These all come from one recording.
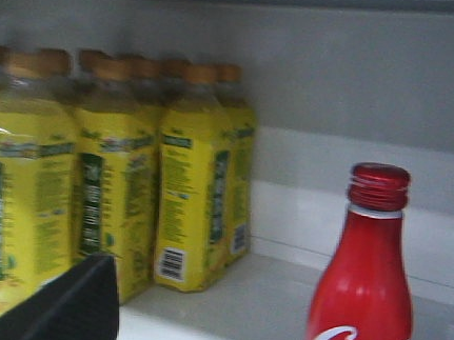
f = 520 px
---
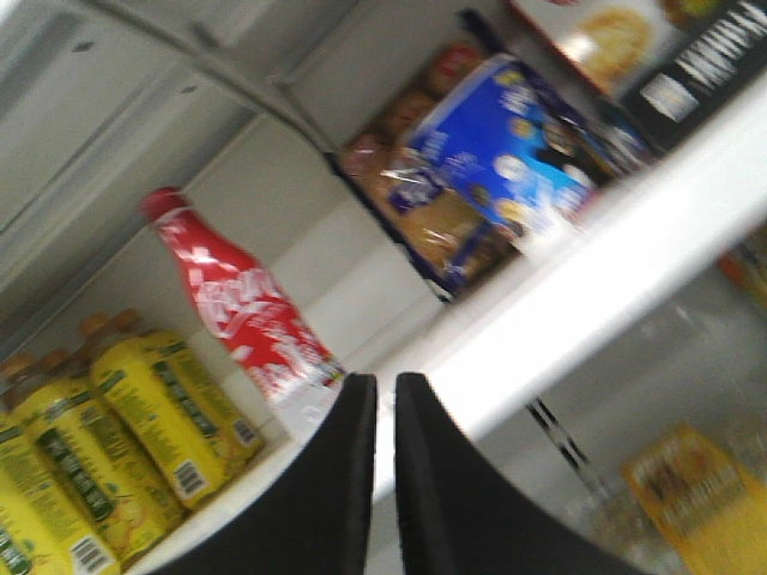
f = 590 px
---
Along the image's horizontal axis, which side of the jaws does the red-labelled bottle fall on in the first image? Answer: right
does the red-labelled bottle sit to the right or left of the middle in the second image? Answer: left
